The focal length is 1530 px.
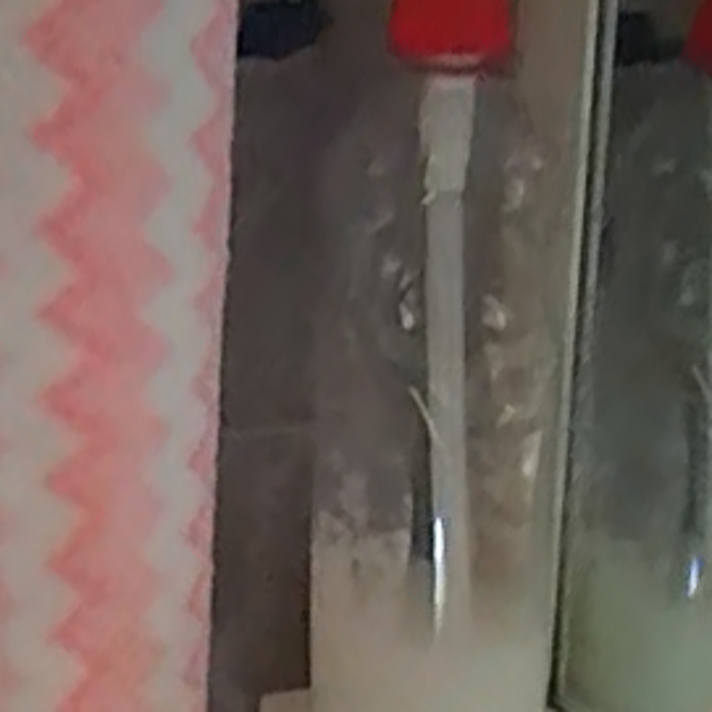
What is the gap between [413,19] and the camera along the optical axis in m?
0.473

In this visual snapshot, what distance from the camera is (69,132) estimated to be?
14.28 inches

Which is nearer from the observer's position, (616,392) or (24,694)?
(24,694)

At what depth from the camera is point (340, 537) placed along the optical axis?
488 millimetres

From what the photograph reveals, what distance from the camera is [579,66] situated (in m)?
0.524

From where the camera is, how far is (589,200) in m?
0.525

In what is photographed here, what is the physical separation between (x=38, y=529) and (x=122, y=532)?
24 millimetres

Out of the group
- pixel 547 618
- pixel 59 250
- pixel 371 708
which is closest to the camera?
pixel 59 250

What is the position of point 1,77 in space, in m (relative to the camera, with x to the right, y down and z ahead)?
(-0.079, -0.062, 0.352)

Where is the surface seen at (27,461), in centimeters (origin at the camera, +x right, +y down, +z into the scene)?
(-8.0, 2.6, 37.3)

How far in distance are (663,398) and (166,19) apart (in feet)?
0.775

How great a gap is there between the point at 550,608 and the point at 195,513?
0.586ft

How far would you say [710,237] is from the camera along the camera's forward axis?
526 mm

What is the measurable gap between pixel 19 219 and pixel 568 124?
0.778 ft

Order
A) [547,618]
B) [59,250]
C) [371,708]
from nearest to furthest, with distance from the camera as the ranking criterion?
[59,250], [371,708], [547,618]

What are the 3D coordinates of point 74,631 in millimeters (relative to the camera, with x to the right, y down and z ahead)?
(-72, 71, 390)

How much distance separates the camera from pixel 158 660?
0.410 metres

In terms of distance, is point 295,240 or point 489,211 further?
point 295,240

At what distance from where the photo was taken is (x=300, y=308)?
554 mm

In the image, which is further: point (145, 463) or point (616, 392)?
point (616, 392)

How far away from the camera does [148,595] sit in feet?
1.320

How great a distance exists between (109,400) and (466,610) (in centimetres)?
18.6

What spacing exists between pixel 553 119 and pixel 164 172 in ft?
0.649
